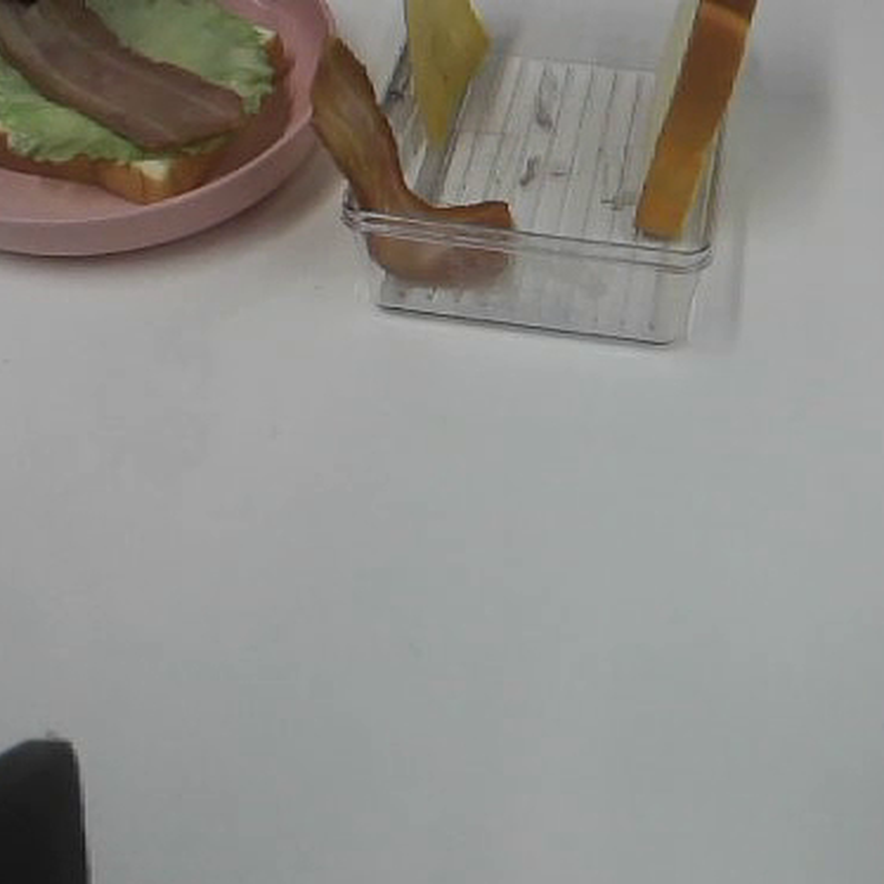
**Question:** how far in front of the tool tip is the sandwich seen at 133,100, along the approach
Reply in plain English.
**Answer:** To be level with the sandwich seen at 133,100, the gripper must still advance 40.5 cm.

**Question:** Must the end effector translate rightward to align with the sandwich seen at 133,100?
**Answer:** No

